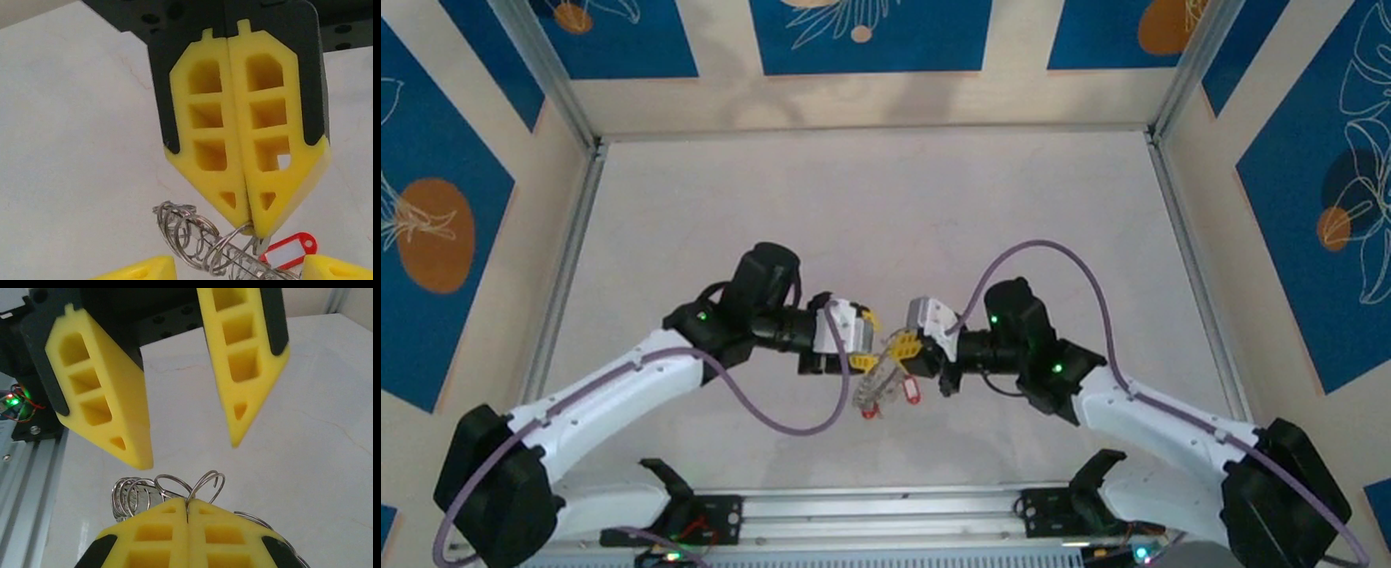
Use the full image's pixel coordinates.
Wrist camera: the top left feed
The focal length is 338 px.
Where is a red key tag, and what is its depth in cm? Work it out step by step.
Position in the image: (289, 251)
Opposite edges: (266, 262), (315, 241)
Size in pixels = √((315 − 266)² + (262 − 241)²) = 53 px
Physical size ≈ 4.3 cm
Depth = focal length × physical size ÷ size in pixels = 338 × 4.3 ÷ 53 = 27.4 cm
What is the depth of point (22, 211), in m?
0.377
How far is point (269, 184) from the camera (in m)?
0.102
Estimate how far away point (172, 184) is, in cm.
33.6
